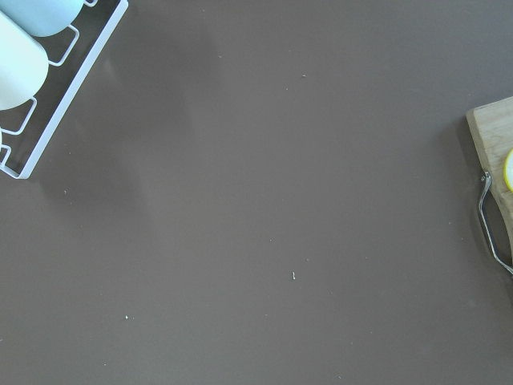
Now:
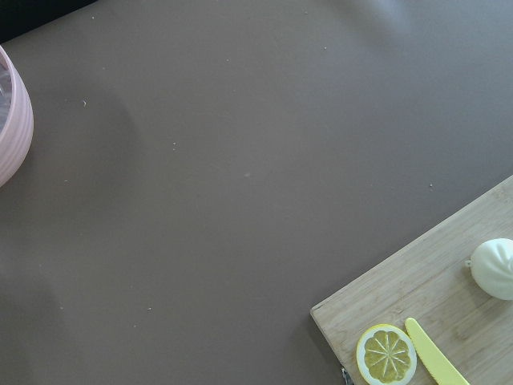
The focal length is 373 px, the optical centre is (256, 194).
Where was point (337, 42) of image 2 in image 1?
out of view
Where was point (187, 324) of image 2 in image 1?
[338, 98]
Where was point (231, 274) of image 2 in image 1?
[393, 60]
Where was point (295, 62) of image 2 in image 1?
out of view
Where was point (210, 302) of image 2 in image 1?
[365, 83]
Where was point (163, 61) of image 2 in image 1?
out of view
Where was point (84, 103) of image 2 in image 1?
out of view
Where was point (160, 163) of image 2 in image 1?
out of view
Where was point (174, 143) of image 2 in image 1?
out of view
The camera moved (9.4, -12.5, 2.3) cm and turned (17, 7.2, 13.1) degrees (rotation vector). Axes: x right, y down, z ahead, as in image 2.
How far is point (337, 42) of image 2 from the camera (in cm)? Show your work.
Same point in image 1: out of view, so can't triangulate
Depth by eye ≈ 47.5 cm
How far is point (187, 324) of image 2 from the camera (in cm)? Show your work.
Same point in image 1: (338, 98)
Lens distortion: small
With the camera's turn undone = (338, 98) rotated by (-17, -7.2, -13.1) degrees = (278, 201)
Parallax in y = 201 - 324 = -123 px
Pixels from centre = 201 - 194 = 7 px
Depth = (focal length * move down - pixels from centre * move ahead) / parallax = (373 * (-12.5) - 7 * 2.3) / (-123) = (-4662.5 - 16.1) / (-123) = -4678.6 / (-123) = 38.0 cm
